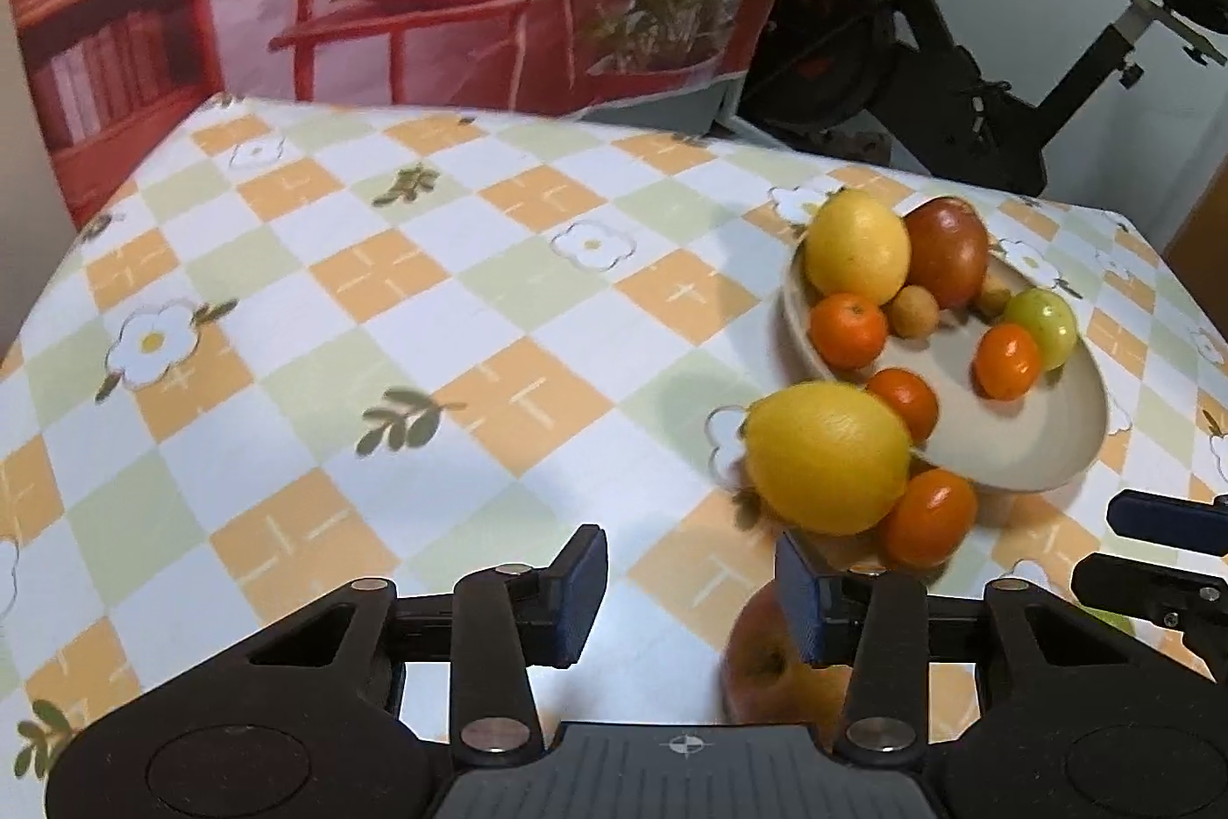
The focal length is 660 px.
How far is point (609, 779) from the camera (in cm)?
5.5
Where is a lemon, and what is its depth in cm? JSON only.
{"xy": [825, 449], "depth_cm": 22.4}
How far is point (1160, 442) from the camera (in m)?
0.343
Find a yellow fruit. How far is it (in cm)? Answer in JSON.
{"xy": [855, 243], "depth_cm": 31.0}
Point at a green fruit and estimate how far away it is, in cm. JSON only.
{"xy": [1039, 310], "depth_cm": 32.7}
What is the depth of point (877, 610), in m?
0.091
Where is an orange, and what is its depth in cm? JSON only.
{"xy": [903, 389], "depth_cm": 27.5}
